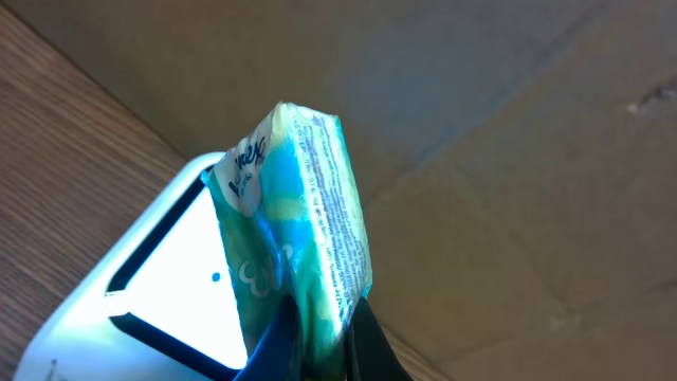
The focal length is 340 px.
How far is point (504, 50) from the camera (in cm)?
15.7
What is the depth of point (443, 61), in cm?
16.9
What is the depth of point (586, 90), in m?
0.152
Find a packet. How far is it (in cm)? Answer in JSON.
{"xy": [280, 180], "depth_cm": 8.4}
